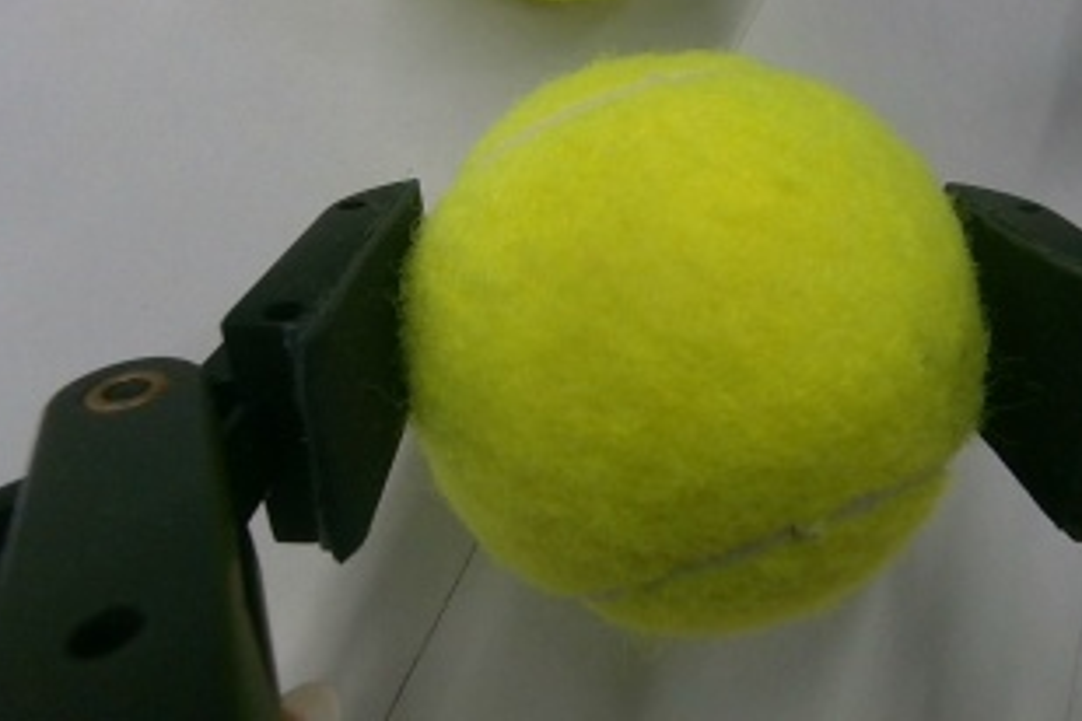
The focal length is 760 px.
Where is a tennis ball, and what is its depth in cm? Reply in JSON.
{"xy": [695, 334], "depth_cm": 5.8}
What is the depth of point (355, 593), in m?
0.104
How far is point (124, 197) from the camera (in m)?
0.121
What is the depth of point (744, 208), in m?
0.063
